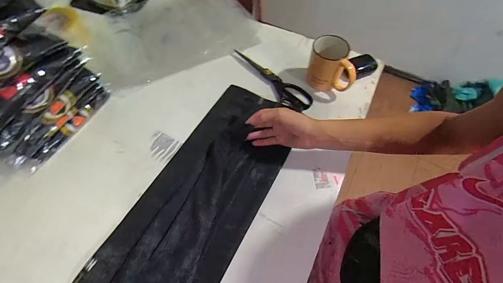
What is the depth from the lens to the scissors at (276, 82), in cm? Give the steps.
Opposite edges: (234, 52), (312, 98)
Physical span parallel to the image plane ≈ 21.8 cm
Span in the image = √((312 − 234)² + (98 − 52)²) = 91 px
Focal length ≈ 260 px
Depth = focal length × physical span / span in the image = 260 × 21.8 / 91 = 62.3 cm
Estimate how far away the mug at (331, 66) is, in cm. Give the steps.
Opposite edges: (329, 34), (329, 91)
Physical span parallel to the image plane ≈ 12.7 cm
Span in the image = 91 − 34 = 57 px
Depth = focal length × physical span / span in the image = 260 × 12.7 / 57 = 57.9 cm
